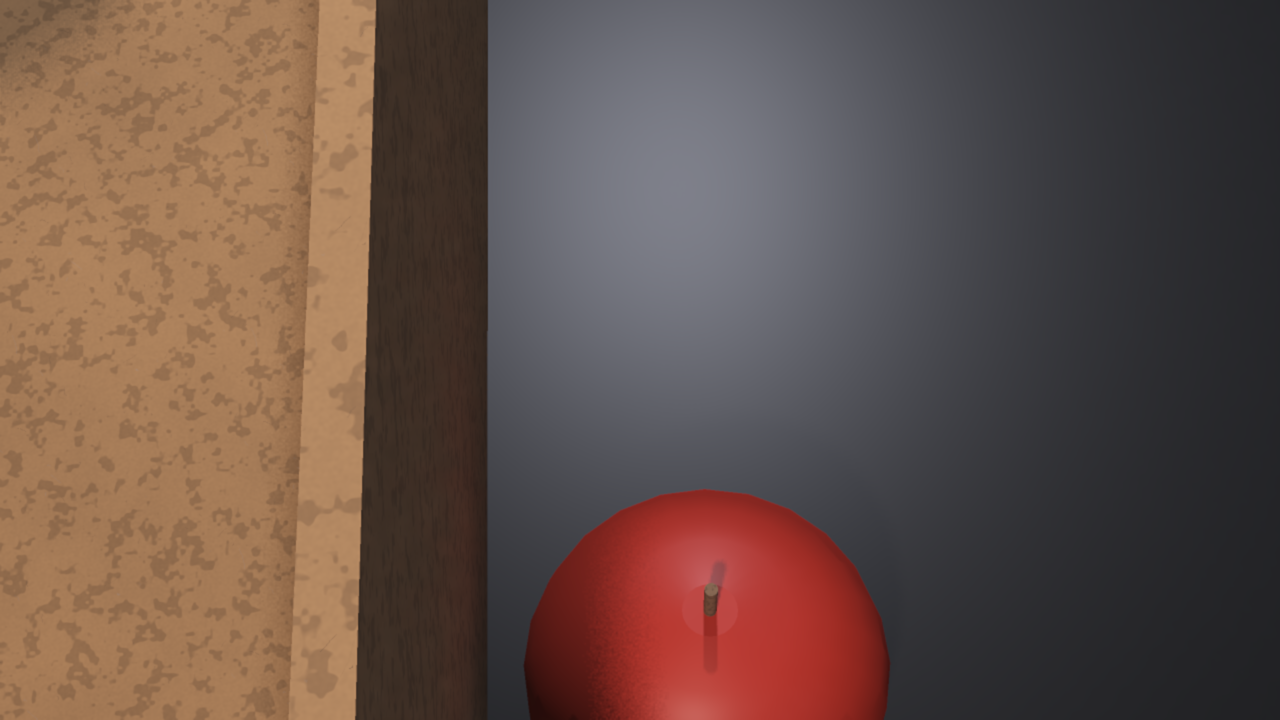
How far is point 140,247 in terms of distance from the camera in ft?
1.735

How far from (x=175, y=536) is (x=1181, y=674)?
219 mm

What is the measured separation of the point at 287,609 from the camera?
0.487 metres

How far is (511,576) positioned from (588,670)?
2.96 inches

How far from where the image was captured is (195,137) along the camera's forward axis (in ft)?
1.782

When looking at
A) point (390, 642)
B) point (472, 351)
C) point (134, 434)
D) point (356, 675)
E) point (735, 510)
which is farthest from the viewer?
point (134, 434)

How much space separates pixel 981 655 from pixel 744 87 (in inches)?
6.08

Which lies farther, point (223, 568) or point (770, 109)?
point (770, 109)

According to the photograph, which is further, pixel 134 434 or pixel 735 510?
pixel 134 434

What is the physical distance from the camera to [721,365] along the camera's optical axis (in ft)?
1.696

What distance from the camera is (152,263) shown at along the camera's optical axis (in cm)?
52.7

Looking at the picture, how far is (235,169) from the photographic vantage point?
53.9 centimetres

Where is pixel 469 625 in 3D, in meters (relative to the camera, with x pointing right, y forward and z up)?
(-0.033, 0.432, -0.051)

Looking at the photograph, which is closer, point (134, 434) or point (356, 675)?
point (356, 675)

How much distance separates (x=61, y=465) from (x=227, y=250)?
0.064 meters

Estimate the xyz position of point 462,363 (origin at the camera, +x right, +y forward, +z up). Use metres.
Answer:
(-0.034, 0.435, -0.001)

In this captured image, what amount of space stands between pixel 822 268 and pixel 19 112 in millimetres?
197

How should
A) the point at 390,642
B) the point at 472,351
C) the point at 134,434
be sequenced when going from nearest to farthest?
1. the point at 390,642
2. the point at 472,351
3. the point at 134,434

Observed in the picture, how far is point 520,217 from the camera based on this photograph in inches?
21.09

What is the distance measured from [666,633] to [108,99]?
21.9cm

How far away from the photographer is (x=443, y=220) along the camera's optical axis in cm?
39.8

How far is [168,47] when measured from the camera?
1.823 ft

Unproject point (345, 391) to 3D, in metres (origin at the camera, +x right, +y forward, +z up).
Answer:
(-0.035, 0.267, -0.004)
